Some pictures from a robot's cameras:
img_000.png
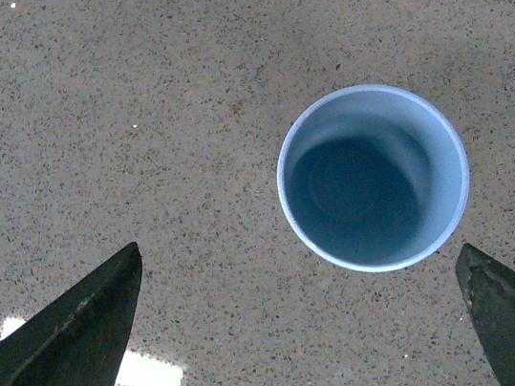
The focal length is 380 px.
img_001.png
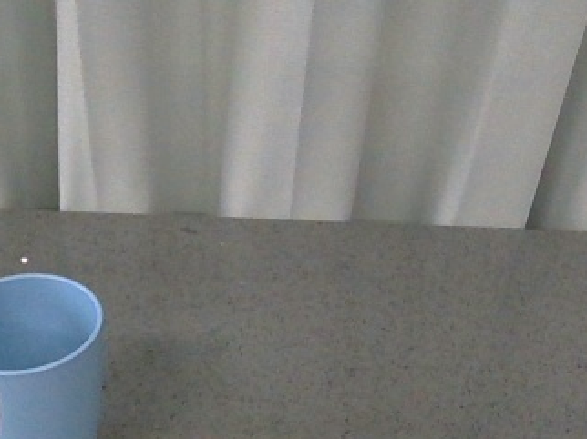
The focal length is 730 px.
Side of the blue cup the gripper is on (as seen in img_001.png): right
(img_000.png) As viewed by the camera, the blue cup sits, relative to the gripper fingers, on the right.
